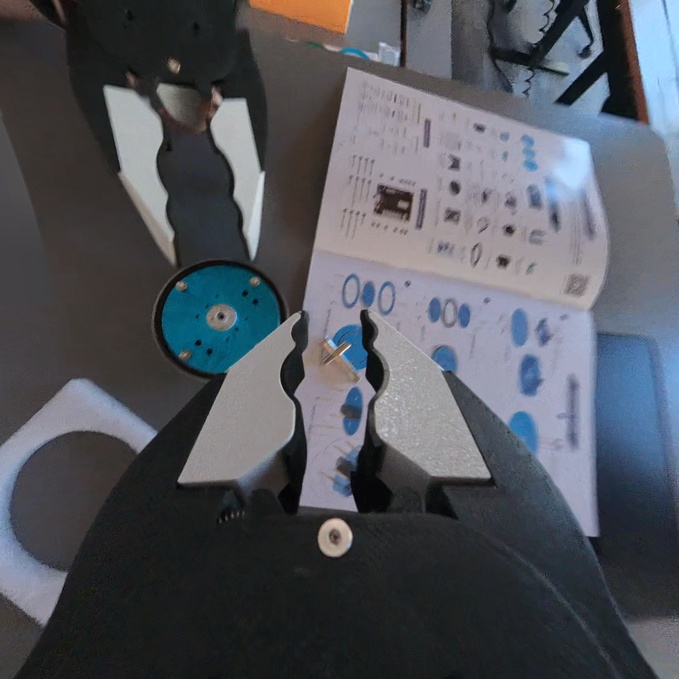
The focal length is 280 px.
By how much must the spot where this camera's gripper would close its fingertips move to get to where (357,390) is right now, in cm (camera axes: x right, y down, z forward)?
(1.6, 5.6, 8.8)

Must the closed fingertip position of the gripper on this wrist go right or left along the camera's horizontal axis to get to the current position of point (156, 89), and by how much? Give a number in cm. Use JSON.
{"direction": "left", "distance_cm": 11.3}

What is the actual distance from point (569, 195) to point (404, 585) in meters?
0.389

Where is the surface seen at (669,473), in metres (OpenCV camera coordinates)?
(0.321, 0.130, 0.277)

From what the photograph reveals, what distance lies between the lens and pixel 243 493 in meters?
0.063

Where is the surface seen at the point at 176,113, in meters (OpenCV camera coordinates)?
(-0.108, -0.151, 0.190)

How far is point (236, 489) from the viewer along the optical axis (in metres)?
0.063

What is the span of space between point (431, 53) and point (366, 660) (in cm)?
135.3

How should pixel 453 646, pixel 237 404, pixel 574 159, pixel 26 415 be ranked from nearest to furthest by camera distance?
pixel 453 646 → pixel 237 404 → pixel 26 415 → pixel 574 159

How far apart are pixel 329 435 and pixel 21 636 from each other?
228 mm

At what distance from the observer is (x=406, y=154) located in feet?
0.902

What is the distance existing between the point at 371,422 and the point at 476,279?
0.246m

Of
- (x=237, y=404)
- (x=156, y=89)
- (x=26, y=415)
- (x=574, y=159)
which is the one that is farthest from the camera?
(x=574, y=159)

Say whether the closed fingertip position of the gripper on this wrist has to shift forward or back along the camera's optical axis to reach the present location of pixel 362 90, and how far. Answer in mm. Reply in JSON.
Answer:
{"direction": "forward", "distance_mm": 135}

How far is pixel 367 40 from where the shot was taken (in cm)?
88.5

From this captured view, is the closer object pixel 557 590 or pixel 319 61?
pixel 557 590

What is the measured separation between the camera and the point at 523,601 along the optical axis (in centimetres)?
4.3

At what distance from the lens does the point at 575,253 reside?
0.279 metres

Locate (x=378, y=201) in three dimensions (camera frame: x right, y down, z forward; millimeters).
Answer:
(35, -125, 258)

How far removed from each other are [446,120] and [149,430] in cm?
39.7

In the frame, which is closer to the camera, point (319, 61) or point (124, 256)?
point (124, 256)

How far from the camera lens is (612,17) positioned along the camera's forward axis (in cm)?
115.8

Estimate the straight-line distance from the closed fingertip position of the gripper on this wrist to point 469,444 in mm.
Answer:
97

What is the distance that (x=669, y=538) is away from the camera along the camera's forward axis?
0.265m

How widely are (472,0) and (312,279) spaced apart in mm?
3037

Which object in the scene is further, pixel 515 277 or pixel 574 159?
pixel 574 159

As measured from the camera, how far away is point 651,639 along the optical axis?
24.5 cm
